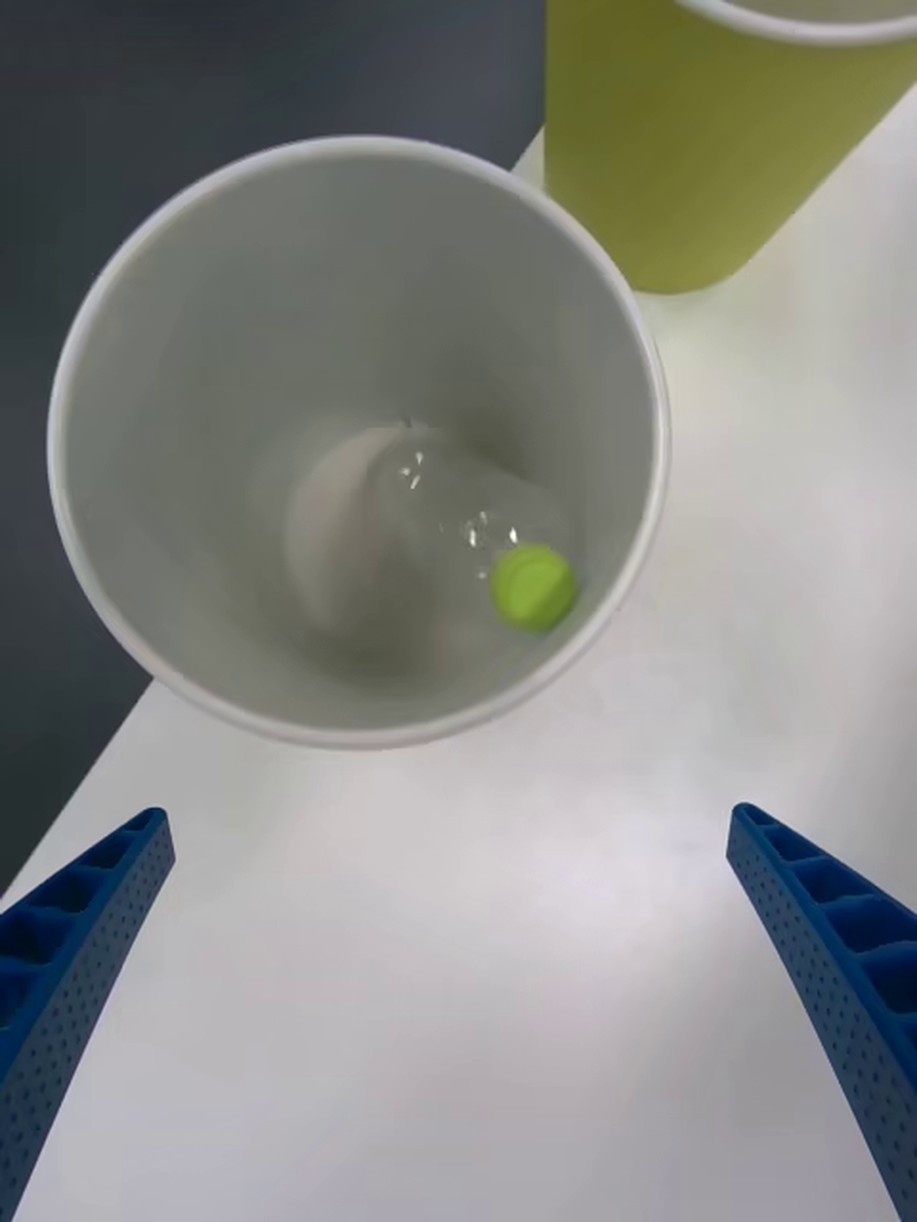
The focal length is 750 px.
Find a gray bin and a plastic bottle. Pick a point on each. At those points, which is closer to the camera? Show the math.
Gray bin: pixel (211, 289), depth ≈ 27.5 cm
Plastic bottle: pixel (461, 526), depth ≈ 42.8 cm
Compare the depths: 27.5 < 42.8
Answer: gray bin
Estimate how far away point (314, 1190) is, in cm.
44.7
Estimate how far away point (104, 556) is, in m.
0.255
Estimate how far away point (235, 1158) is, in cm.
44.9
